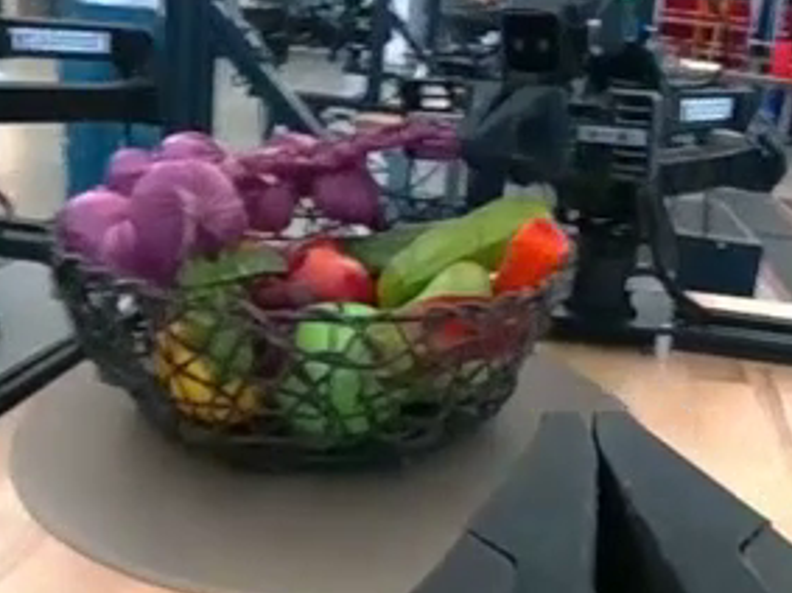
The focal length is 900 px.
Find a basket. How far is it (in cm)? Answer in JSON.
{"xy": [328, 387], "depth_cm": 46.0}
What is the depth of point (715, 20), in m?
5.472
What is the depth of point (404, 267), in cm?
58.1
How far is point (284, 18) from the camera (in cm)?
218.5
